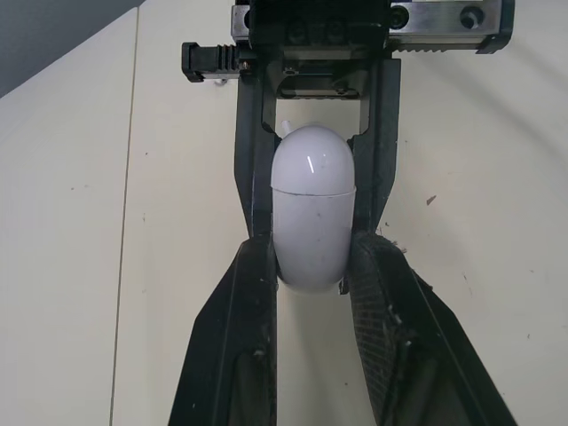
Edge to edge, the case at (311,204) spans 19 millimeters.
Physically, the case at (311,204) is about 42 millimeters in length.
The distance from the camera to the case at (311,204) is 79 millimeters.
